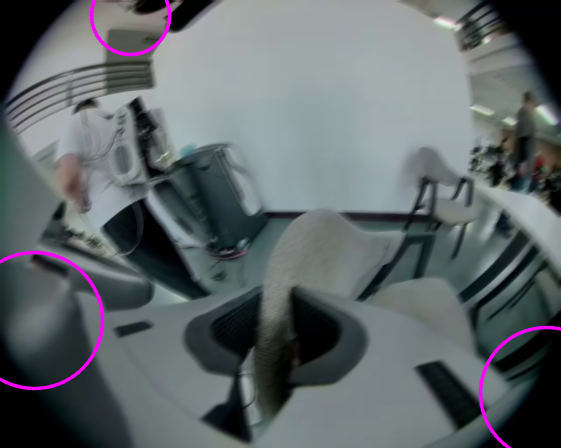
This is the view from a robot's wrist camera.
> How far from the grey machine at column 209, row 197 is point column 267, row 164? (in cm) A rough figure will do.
Measured in 3D, the distance from point column 267, row 164 to the grey machine at column 209, row 197 is 74 cm.
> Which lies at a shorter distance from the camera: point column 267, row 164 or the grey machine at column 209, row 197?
Measured from the camera, the closer of point column 267, row 164 and the grey machine at column 209, row 197 is the grey machine at column 209, row 197.
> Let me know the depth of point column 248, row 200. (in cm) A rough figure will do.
The estimated depth of point column 248, row 200 from the camera is 141 cm.
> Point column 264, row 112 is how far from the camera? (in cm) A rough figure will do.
The distance between the camera and point column 264, row 112 comes out to 110 cm.
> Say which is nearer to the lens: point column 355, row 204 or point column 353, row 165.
Of point column 355, row 204 and point column 353, row 165, the lower depth value goes to point column 353, row 165.
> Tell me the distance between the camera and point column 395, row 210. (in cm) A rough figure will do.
Point column 395, row 210 is at a depth of 113 cm.
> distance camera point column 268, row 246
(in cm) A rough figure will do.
Point column 268, row 246 appears at a camera distance of 134 cm.
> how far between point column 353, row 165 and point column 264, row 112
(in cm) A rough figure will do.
Between point column 353, row 165 and point column 264, row 112, the distance is 102 cm.
